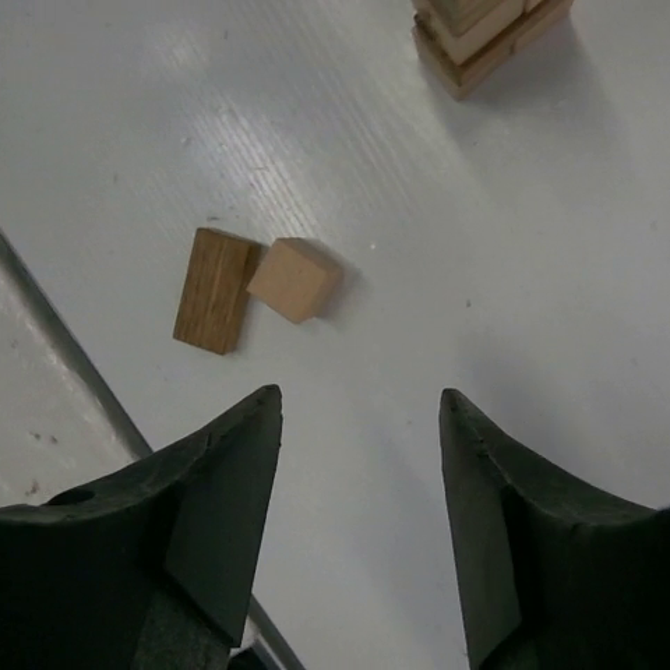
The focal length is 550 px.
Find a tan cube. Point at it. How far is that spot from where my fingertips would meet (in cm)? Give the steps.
Where the fingertips would meet: pixel (358, 400), depth ≈ 14.9 cm
Tan cube: pixel (298, 275), depth ≈ 25.0 cm
Forward = object depth − fingertip depth = 25.0 − 14.9 = 10.1 cm
Right of the fingertips ≈ -3.1 cm
Down from the fingertips ≈ -4.4 cm
Straight-line distance = √(forward² + right² + down²) = √(10.1² + (-3.1)² + (-4.4)²) = 11.4 cm
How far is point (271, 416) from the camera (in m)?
0.14
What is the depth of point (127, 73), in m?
0.28
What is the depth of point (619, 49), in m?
0.24
